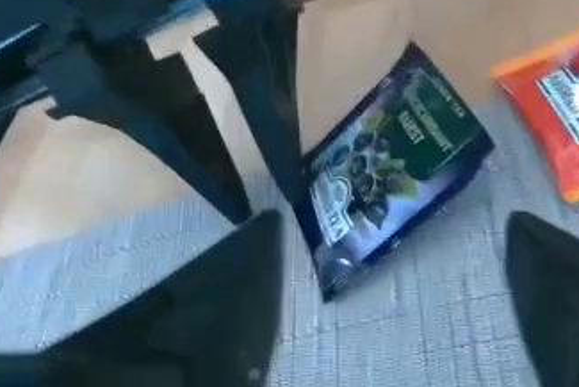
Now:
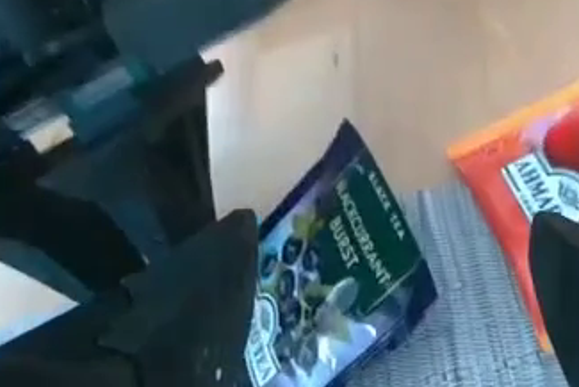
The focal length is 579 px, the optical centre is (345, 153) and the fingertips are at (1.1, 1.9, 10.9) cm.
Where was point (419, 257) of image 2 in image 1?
[478, 127]
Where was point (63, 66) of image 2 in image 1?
out of view
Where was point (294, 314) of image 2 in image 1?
[367, 185]
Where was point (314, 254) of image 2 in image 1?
[384, 140]
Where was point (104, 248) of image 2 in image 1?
[208, 138]
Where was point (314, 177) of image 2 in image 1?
[380, 89]
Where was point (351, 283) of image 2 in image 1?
[415, 159]
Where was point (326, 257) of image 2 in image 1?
[396, 140]
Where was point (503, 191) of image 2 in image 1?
[537, 96]
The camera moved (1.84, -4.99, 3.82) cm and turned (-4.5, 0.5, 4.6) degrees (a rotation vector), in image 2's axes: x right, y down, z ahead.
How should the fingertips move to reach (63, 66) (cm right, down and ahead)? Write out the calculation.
Match in image 1: out of view, so can't triangulate
Estimated depth ≈ 13.0 cm
Right of the camera = (x − centre x) × depth ÷ focal length = (63 − 345) × 13.0 ÷ 579 = -6.3 cm
Down from the camera = (y − centre y) × depth ÷ focal length = (66 − 153) × 13.0 ÷ 579 = -2.0 cm
From the fingertips = (right, down, depth) − fingertips = (-6.3, -2.0, 13.0) − (1.1, 1.9, 10.9) = (-7.4, -3.9, 2.1) cm
Between the fingers? no
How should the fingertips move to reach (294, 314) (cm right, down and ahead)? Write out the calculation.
Match in image 1: (367, 185)
Lens distortion: small
Without the rotation = (367, 185) rotated by (4.5, -0.5, -4.6) degrees = (363, 138)
Shift in y = 138 − 314 = -176 px
Pixels from centre = 138 − 153 = -15 px
Depth = (focal length × move down − pixels from centre × move ahead) ÷ shift = (579 × (-4.99) − (-15) × 3.82) ÷ (-176) = (-2889.21 − (-57.3)) ÷ (-176) = -2831.91 ÷ (-176) = 16.1 cm
Right of the camera = (x − centre x) × depth ÷ focal length = (294 − 345) × 16.1 ÷ 579 = -1.4 cm
Down from the camera = (y − centre y) × depth ÷ focal length = (314 − 153) × 16.1 ÷ 579 = 4.5 cm
From the fingertips = (right, down, depth) − fingertips = (-1.4, 4.5, 16.1) − (1.1, 1.9, 10.9) = (-2.5, 2.6, 5.2) cm
Between the fingers? no
